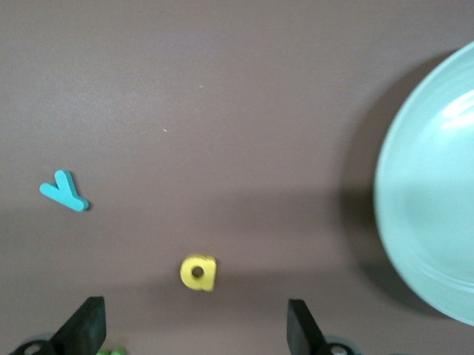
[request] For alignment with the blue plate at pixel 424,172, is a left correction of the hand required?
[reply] no
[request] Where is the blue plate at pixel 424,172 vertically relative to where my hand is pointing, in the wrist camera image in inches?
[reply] up by 2.7
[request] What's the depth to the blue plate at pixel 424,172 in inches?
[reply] 8.5
